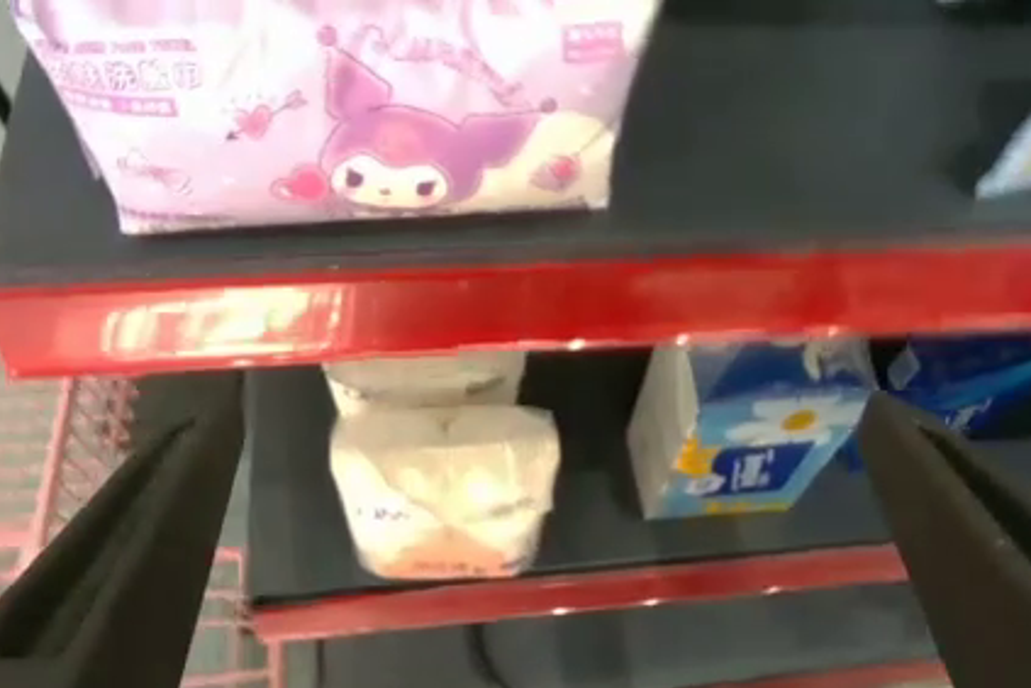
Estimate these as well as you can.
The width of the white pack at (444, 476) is 0.155 m.
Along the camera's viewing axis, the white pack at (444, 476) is 0.583 m out.
